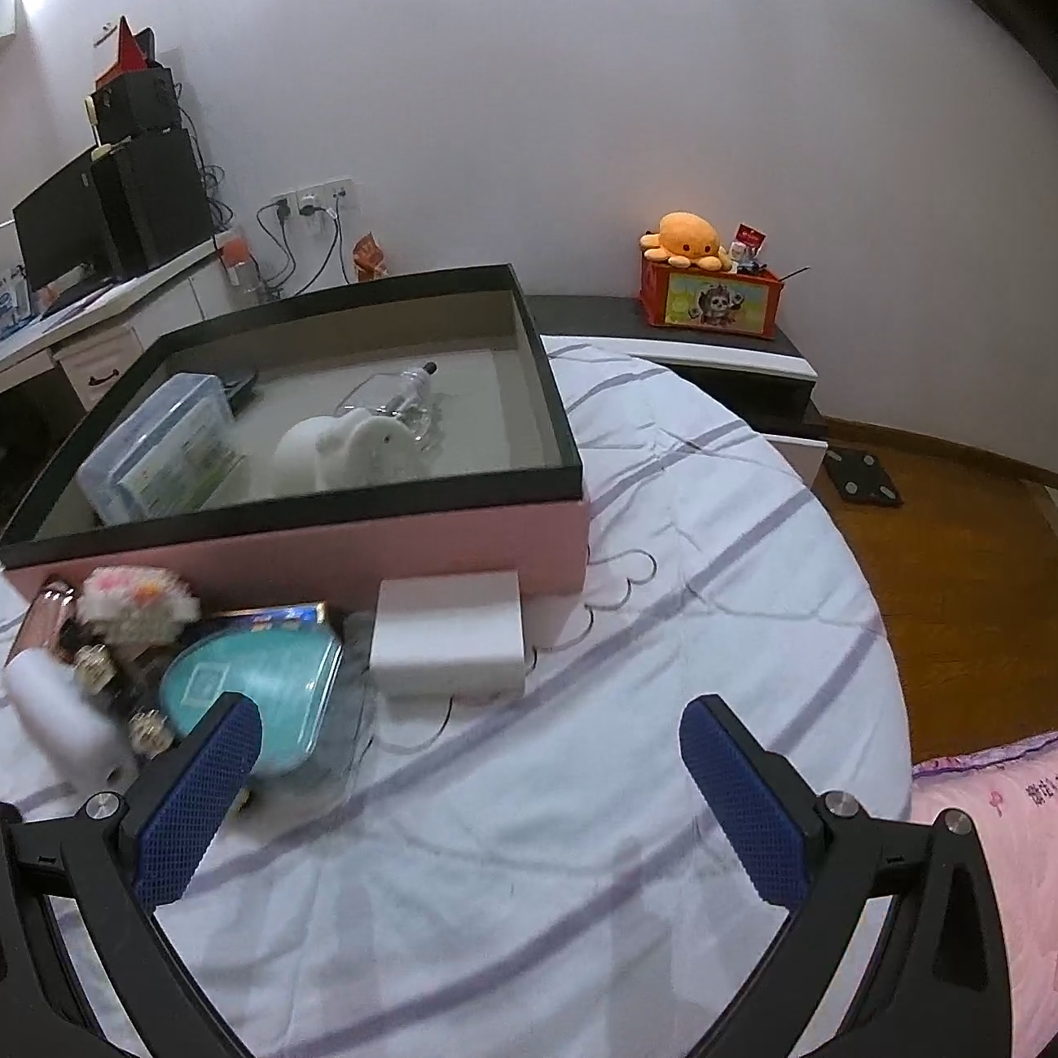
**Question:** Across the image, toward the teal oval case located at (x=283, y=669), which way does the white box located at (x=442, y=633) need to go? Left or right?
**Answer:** left

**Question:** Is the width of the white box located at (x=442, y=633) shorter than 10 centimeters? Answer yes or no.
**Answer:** yes

